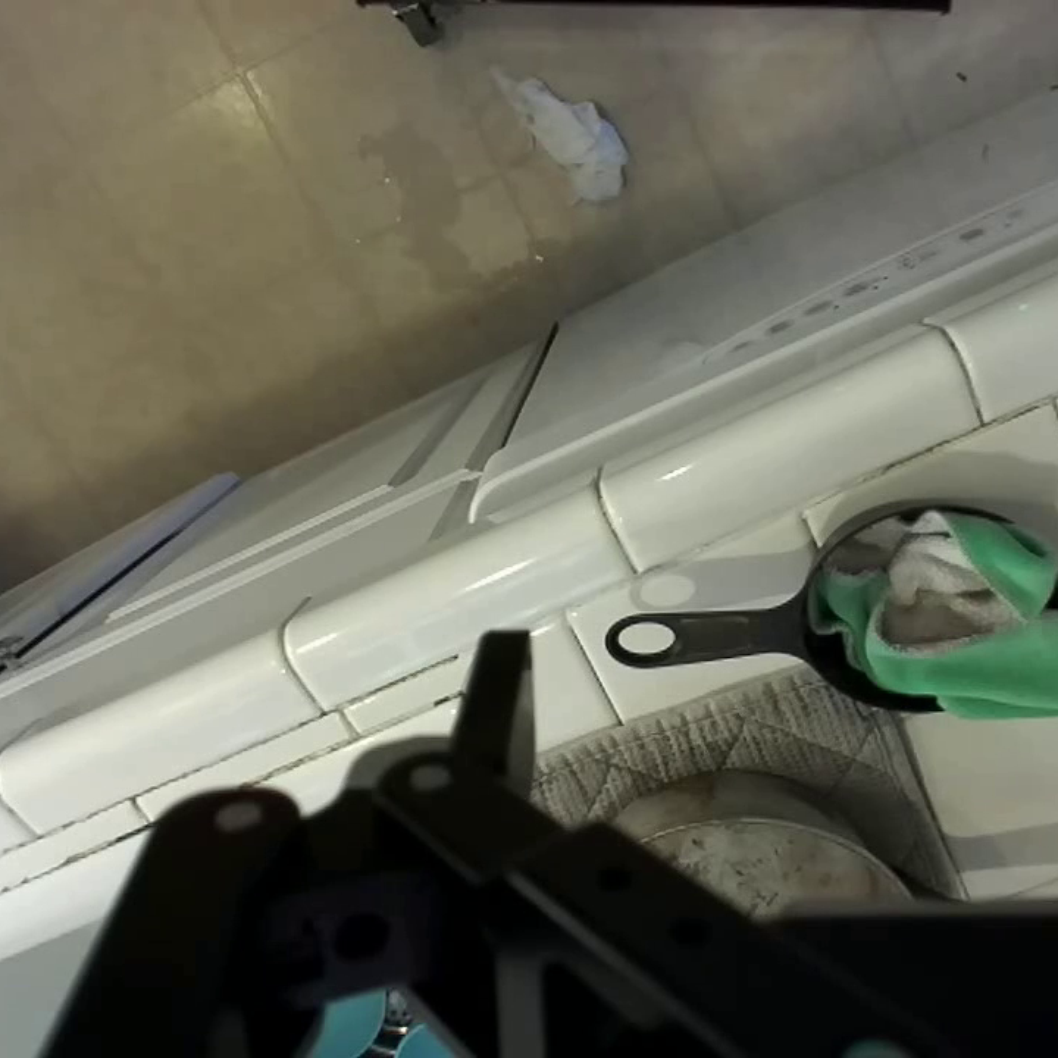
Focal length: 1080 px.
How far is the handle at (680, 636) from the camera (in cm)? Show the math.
Physical span: about 8.5 cm
Endpoints: (605, 641), (800, 630)
Span in the image = sqrt((800 - 605)^2 + (641 - 630)^2) = 195 px
Distance from the camera = focal length * physical span / span in the image = 1080 * 8.5 / 195 = 47.1 cm
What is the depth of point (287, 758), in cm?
49.4
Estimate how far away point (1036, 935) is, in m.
0.09
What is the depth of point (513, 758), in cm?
13.2
